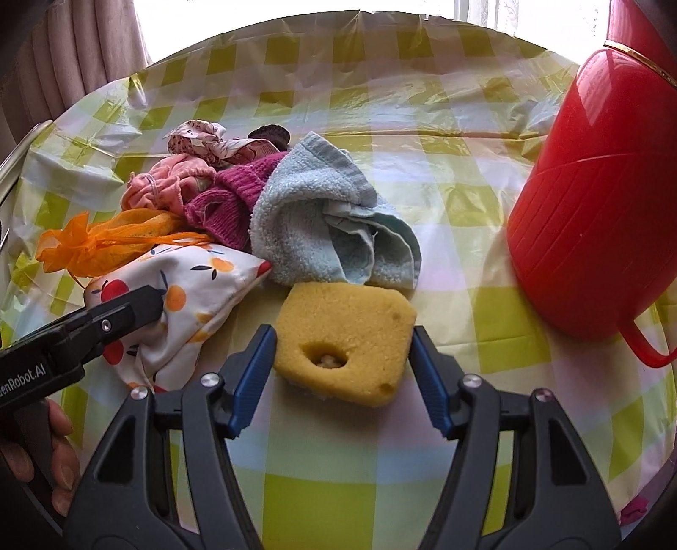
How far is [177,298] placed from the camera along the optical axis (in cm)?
11.2

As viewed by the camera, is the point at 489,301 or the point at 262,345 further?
the point at 489,301

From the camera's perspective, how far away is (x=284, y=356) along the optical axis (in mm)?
105

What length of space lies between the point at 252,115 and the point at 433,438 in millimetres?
420

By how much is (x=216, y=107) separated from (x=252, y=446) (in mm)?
443

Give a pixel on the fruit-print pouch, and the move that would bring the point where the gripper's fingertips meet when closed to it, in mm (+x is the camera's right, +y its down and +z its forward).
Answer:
(191, 292), offset (-78, -22, -13)

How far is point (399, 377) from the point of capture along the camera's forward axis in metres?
0.093

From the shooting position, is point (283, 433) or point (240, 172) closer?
point (283, 433)

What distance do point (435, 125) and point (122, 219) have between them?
0.344 meters

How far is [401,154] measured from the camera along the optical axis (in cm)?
24.9

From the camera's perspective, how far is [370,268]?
138 millimetres

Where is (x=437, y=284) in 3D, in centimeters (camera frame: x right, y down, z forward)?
(6.0, 1.3, 15.5)

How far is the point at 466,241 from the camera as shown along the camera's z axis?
0.174m

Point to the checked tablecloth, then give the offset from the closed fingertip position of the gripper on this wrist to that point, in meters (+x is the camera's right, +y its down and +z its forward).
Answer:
(466, 271), offset (0.081, -0.032, 0.030)

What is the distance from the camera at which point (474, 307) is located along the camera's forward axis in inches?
5.64

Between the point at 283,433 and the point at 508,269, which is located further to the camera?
the point at 508,269

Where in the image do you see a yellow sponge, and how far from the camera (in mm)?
(345, 341), 102 mm

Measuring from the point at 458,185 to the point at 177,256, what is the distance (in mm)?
226

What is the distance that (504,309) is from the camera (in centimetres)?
14.0

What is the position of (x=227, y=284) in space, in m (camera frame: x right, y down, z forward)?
(-0.060, 0.011, 0.127)
